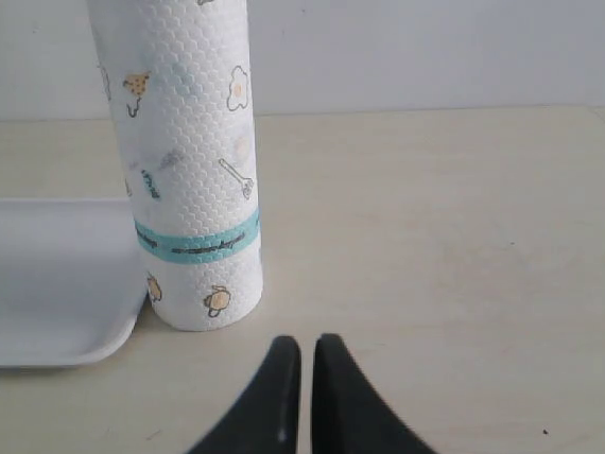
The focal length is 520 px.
Operator: Find the gripper-frame vertical offset from the pointing axis to the paper towel roll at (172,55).
Robot: Up 6.3 cm.
Operator: How far ahead of the fingertips, along the gripper's axis, is the paper towel roll?
Robot: 17.7 cm.
Operator: Is the paper towel roll on the left or right of the gripper as seen in the photo?
Robot: Left.
